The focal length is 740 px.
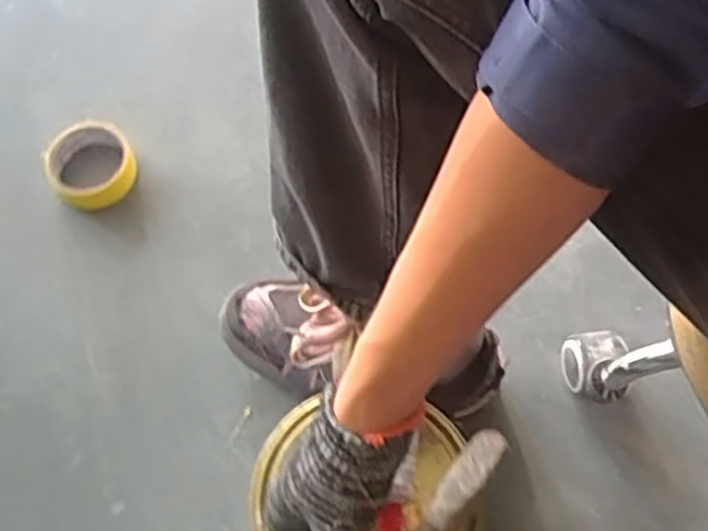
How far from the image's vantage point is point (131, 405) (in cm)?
69.0

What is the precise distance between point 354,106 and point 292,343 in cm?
24.1

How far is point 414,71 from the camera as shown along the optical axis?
40.7cm

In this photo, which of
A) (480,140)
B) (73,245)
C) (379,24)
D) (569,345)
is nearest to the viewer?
(480,140)

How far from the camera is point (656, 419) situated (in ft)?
2.265

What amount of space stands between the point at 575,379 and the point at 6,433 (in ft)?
1.719

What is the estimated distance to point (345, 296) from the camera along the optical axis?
0.557m

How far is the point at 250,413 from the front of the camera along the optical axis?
677 mm

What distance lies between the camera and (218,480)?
0.657m

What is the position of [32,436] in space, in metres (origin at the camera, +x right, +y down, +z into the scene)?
(-0.298, 0.158, 0.680)

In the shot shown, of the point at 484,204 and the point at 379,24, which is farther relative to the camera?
the point at 379,24

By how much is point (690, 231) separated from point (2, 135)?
72.6cm

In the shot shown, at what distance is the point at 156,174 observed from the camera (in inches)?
31.14

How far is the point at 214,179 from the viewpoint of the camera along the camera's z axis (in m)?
0.790

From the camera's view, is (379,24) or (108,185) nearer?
(379,24)

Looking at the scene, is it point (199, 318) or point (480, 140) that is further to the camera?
point (199, 318)

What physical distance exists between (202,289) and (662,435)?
1.508ft

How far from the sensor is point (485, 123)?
336 mm

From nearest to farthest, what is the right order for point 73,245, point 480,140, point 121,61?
point 480,140
point 73,245
point 121,61

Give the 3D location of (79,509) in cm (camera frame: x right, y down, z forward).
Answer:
(-24.3, 21.5, 65.1)

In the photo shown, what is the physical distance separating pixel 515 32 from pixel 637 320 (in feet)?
1.555

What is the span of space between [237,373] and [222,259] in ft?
0.407

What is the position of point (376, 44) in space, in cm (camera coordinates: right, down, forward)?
(1.2, -12.2, 40.4)
